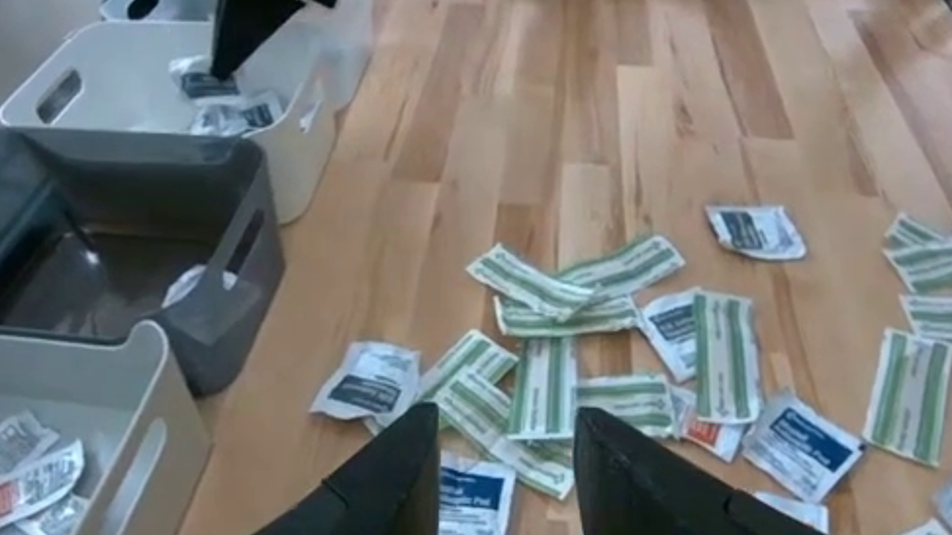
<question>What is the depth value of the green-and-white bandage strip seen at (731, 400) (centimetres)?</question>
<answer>33.7</answer>
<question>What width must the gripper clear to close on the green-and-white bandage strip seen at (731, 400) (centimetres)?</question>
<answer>3.3</answer>
